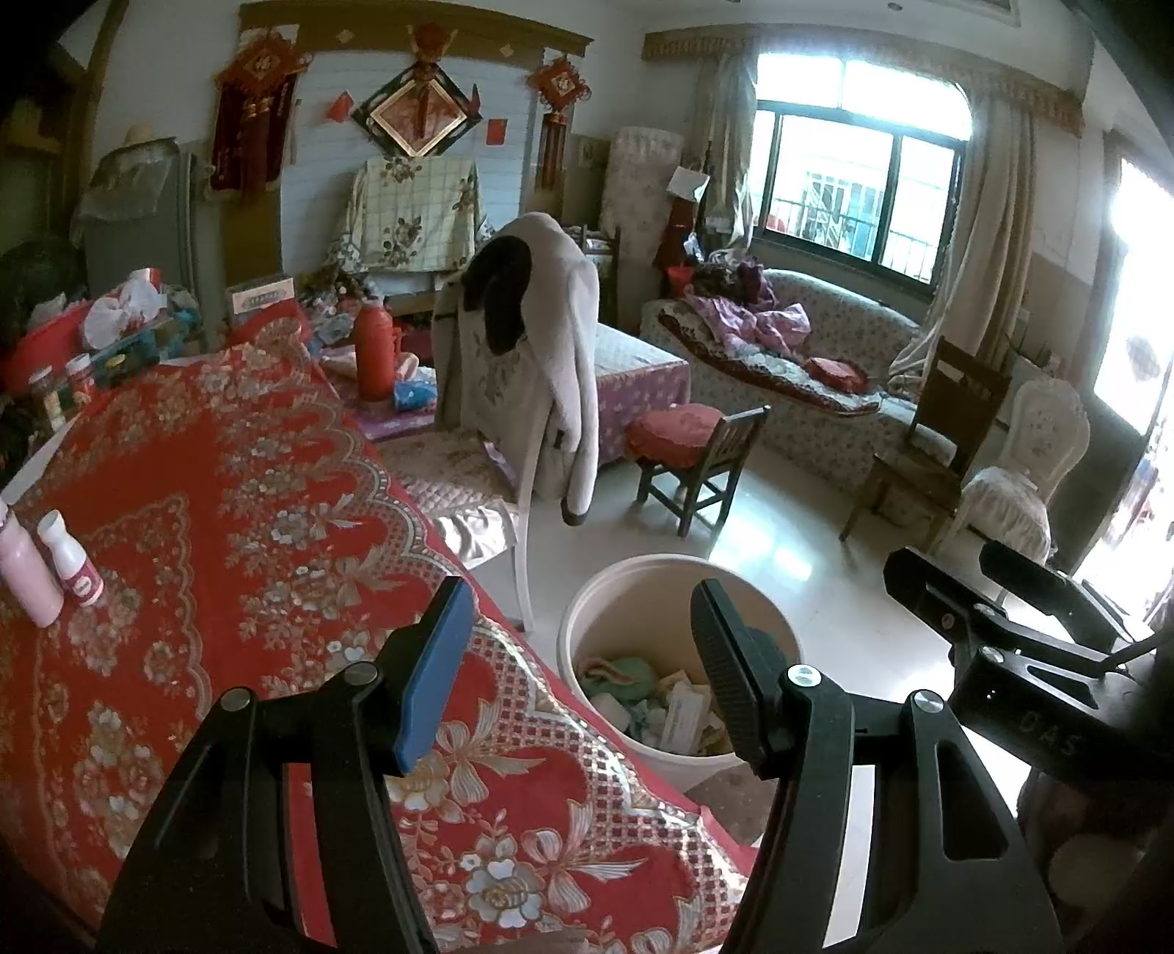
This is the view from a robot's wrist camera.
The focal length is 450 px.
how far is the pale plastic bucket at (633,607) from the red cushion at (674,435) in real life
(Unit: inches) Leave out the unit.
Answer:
41.3
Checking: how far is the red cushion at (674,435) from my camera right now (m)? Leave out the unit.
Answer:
1.519
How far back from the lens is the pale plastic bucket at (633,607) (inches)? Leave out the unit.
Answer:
21.7
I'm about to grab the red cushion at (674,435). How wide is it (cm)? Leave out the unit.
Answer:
27.9
